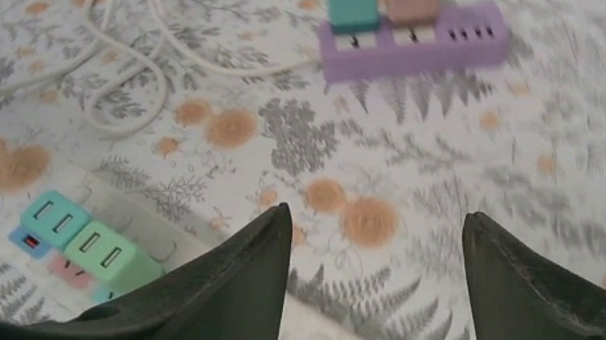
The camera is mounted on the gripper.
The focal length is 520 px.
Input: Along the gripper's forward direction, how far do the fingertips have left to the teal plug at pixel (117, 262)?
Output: 5.7 centimeters
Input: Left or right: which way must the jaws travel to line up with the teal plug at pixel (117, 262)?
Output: left
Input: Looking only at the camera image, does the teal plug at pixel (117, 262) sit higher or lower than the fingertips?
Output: lower
